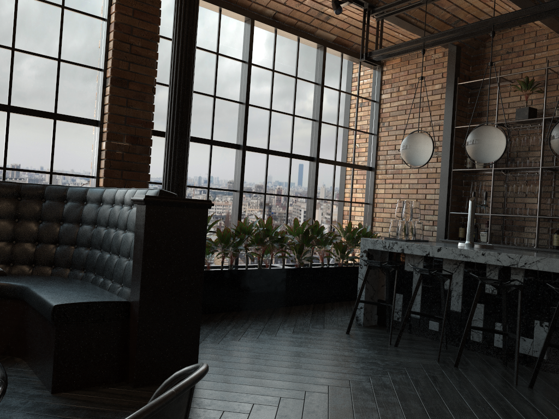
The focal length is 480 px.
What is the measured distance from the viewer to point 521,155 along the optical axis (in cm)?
612

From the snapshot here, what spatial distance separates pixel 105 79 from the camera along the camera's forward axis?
4.78m

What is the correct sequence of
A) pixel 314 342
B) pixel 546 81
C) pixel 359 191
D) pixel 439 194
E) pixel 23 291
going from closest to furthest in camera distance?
1. pixel 23 291
2. pixel 314 342
3. pixel 546 81
4. pixel 439 194
5. pixel 359 191

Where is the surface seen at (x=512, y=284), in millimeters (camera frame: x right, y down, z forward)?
(1765, 568, 3662)

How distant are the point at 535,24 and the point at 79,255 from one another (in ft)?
18.9

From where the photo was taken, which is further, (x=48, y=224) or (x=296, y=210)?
(x=296, y=210)

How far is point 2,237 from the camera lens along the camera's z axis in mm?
3741

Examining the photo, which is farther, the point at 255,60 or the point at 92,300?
the point at 255,60

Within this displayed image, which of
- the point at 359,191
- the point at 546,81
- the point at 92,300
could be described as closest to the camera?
the point at 92,300

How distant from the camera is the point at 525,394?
3235mm

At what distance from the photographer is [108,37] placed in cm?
479

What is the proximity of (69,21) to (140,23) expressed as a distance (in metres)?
0.65

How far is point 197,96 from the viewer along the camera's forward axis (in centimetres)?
552

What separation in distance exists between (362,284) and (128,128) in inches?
109

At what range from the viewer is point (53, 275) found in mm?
3729

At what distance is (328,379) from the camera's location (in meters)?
3.27

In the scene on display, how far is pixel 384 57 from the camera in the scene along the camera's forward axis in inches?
215

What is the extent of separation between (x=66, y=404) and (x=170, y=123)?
224 cm

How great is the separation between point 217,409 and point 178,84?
2.52 metres

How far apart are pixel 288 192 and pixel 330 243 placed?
2.91ft

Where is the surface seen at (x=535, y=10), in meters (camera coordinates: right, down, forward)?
(2.13, -1.66, 4.03)

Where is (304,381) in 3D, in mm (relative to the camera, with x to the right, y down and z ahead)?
(164, 1136, 3204)

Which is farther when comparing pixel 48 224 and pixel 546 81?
pixel 546 81
